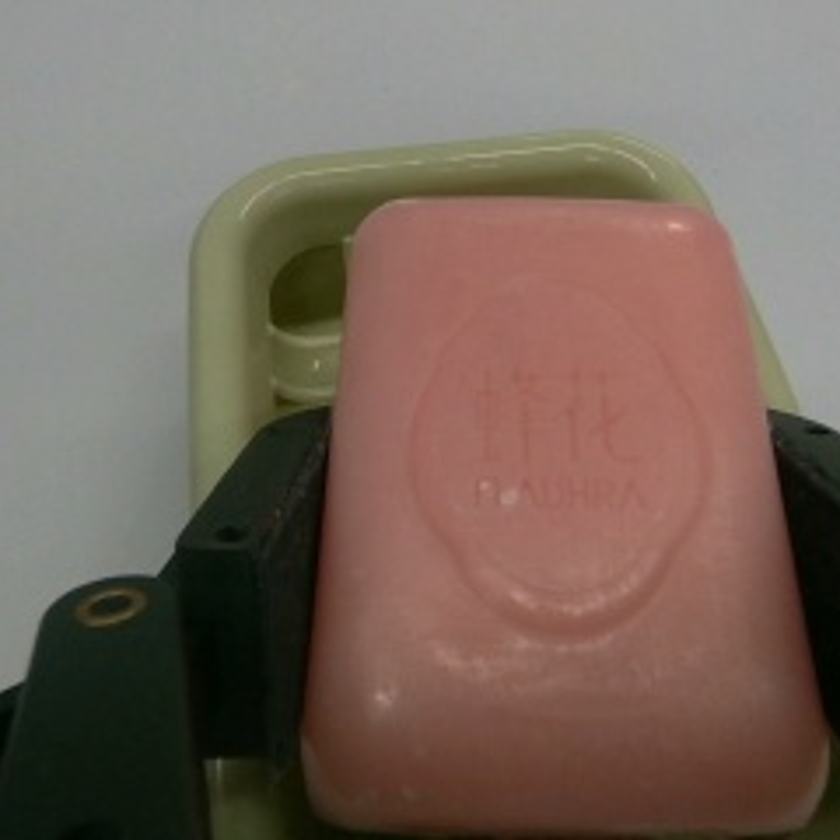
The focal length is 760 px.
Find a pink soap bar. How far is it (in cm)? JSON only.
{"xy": [565, 691], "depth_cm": 6.6}
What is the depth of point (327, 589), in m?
0.07
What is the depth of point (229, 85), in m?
0.18
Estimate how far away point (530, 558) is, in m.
0.07
